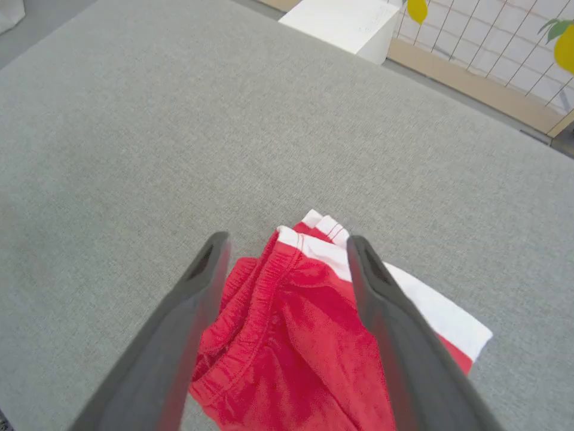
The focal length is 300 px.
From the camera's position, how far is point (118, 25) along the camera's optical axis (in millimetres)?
381

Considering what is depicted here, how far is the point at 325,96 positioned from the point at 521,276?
238 millimetres

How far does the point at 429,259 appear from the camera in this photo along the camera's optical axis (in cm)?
23.8

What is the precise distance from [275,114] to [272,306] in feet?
0.635

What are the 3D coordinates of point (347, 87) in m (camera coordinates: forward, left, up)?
(0.322, -0.065, 0.139)

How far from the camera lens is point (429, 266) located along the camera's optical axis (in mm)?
235

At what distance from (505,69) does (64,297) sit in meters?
0.899

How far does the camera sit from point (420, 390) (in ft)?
0.195

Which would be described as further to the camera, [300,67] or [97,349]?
[300,67]

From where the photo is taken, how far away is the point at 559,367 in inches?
8.09

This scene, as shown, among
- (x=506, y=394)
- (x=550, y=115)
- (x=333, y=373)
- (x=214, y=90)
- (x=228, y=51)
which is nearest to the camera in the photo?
(x=333, y=373)

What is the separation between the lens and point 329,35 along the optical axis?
67.5cm

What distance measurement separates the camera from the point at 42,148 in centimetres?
29.8

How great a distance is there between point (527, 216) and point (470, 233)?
0.185ft

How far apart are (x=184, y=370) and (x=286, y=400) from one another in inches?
5.31

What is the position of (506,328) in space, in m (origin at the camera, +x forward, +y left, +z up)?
(0.216, -0.159, -0.082)

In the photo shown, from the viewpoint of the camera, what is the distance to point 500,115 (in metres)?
0.743

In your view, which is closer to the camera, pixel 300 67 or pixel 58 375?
pixel 58 375

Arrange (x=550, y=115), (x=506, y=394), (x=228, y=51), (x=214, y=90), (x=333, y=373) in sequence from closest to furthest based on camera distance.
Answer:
(x=333, y=373), (x=506, y=394), (x=214, y=90), (x=228, y=51), (x=550, y=115)

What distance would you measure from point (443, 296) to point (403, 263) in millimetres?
36

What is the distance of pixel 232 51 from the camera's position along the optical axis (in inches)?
13.64

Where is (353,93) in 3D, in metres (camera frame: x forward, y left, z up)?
(0.318, -0.071, 0.131)

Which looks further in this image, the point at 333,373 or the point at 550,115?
the point at 550,115
